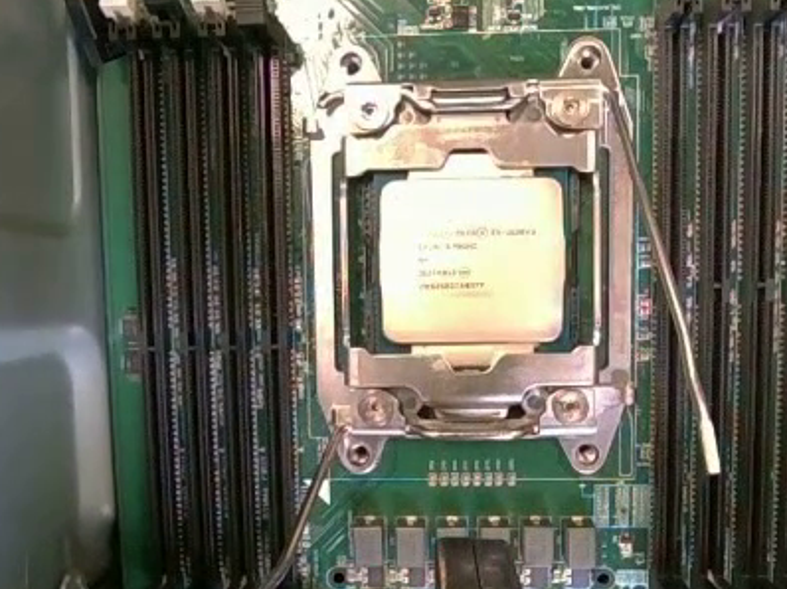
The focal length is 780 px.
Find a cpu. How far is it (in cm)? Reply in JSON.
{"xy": [471, 261], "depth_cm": 18.0}
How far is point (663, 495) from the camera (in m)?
0.186
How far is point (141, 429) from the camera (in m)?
0.196
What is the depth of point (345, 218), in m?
0.183
